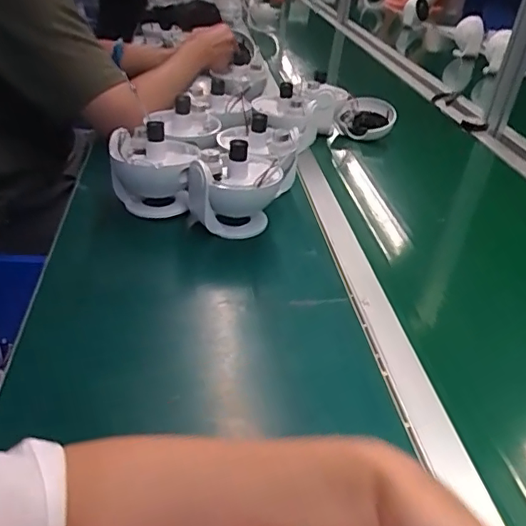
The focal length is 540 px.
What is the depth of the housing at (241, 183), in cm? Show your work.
Edge pixels: (235, 139), (235, 239)
True size: about 13.4 cm
Size in pixels = 239 - 139 = 100 px
Distance = focal length * true size / size in pixels = 540 * 13.4 / 100 = 72.4 cm
